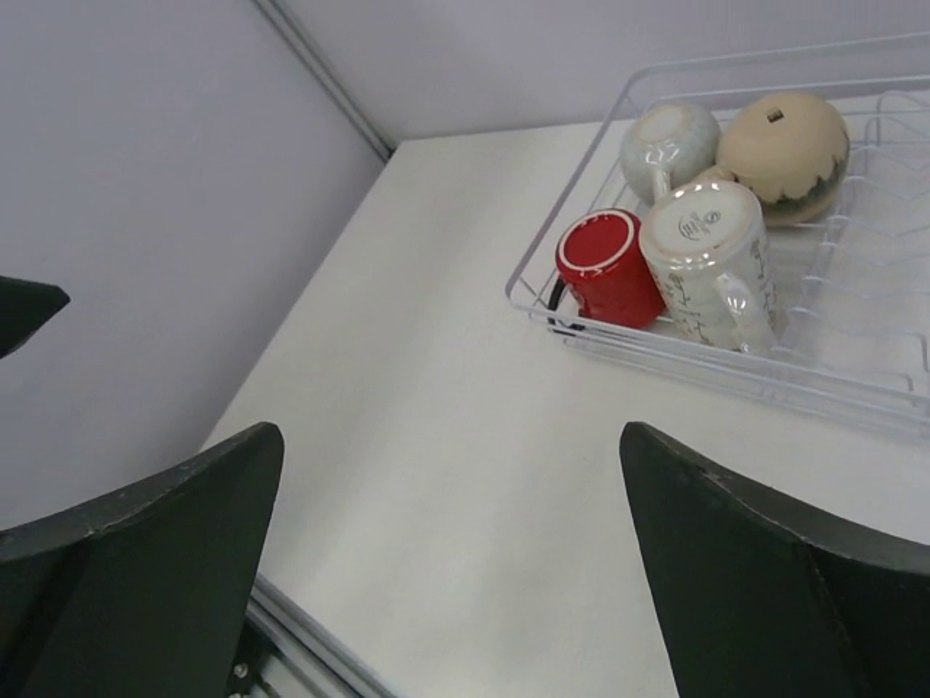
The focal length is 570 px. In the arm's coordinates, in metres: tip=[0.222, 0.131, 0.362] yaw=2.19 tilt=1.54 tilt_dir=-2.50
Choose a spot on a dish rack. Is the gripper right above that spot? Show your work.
Dish rack: pixel (850, 355)
Where the gripper would land: (707, 655)
Offset right in the image ≈ 0.163 m
Offset up in the image ≈ 0.197 m
Image right, in the arm's axes = (cos(yaw), sin(yaw)) = (cos(2.19), sin(2.19)) = (-0.580, 0.814)
Image up, in the arm's axes = (-sin(yaw), cos(yaw)) = (-0.814, -0.580)
Move = offset right × image right + offset up × image up = 0.163 × (-0.580, 0.814) + 0.197 × (-0.814, -0.580) = (-0.255, 0.018) m
New position = tip + move = (0.222, 0.131) + (-0.255, 0.018) = (-0.033, 0.149) m
Length of the move = √((-0.255)² + 0.018²) = 0.256 m
Lined up (within 0.02 m)? 0.256 ≥ 0.02, so no
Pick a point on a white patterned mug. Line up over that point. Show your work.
White patterned mug: pixel (702, 236)
Where the gripper would land: (707, 655)
Offset right in the image ≈ 0.086 m
Offset up in the image ≈ 0.242 m
Image right, in the arm's axes = (cos(yaw), sin(yaw)) = (cos(2.19), sin(2.19)) = (-0.580, 0.814)
Image up, in the arm's axes = (-sin(yaw), cos(yaw)) = (-0.814, -0.580)
Move = offset right × image right + offset up × image up = 0.086 × (-0.580, 0.814) + 0.242 × (-0.814, -0.580) = (-0.247, -0.070) m
New position = tip + move = (0.222, 0.131) + (-0.247, -0.070) = (-0.025, 0.061) m
Length of the move = √((-0.247)² + (-0.070)²) = 0.257 m
Lined up already (within 0.02 m)? 0.257 ≥ 0.02, so no
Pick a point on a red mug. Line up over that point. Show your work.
Red mug: pixel (602, 268)
Where the gripper would land: (707, 655)
Offset right in the image ≈ 0.005 m (measured parallel to the ground, though from here the point appears left of the landing spot)
Offset up in the image ≈ 0.280 m
Image right, in the arm's axes = (cos(yaw), sin(yaw)) = (cos(2.19), sin(2.19)) = (-0.580, 0.814)
Image up, in the arm's axes = (-sin(yaw), cos(yaw)) = (-0.814, -0.580)
Move = offset right × image right + offset up × image up = 0.005 × (-0.580, 0.814) + 0.280 × (-0.814, -0.580) = (-0.231, -0.158) m
New position = tip + move = (0.222, 0.131) + (-0.231, -0.158) = (-0.009, -0.027) m
Length of the move = √((-0.231)² + (-0.158)²) = 0.280 m
Lined up already (within 0.02 m)? 0.280 ≥ 0.02, so no
